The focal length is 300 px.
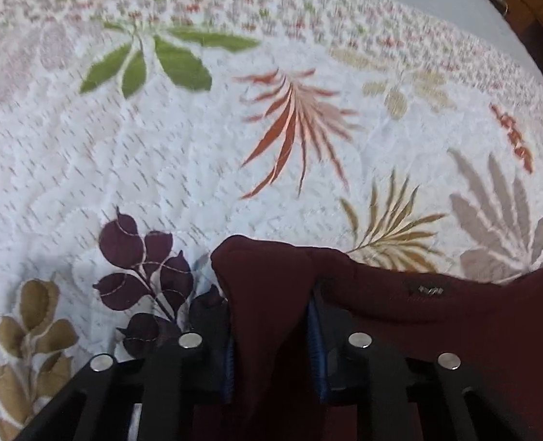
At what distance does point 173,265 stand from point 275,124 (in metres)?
0.11

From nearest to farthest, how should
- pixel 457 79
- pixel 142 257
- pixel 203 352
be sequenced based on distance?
pixel 203 352 → pixel 142 257 → pixel 457 79

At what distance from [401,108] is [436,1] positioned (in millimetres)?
400

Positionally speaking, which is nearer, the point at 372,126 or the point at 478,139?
the point at 372,126

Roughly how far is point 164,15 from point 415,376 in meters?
0.28

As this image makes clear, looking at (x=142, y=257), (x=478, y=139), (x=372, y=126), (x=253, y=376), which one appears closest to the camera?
(x=253, y=376)

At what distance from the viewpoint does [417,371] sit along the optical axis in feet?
0.23

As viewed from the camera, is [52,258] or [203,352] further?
[52,258]

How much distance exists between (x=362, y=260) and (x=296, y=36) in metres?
0.20

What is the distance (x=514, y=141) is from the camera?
26.2 centimetres

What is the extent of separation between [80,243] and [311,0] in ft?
1.04

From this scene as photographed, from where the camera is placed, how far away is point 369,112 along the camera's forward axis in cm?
21.0

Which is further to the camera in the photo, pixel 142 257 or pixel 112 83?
pixel 112 83

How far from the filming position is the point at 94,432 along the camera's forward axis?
4.3 cm

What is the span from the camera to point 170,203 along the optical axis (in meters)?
0.14

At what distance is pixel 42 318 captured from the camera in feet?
0.33

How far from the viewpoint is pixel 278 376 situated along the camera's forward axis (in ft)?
0.35

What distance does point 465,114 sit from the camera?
0.822 feet

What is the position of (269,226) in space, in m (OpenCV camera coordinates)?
(-0.001, 0.003, 0.157)

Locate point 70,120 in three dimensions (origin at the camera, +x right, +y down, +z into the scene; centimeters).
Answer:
(-11.8, -5.7, 13.7)

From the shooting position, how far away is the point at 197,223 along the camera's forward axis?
0.476 feet

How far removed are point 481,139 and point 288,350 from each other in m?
0.28

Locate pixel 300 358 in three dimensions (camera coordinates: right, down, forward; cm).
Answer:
(1.2, 5.5, 10.9)
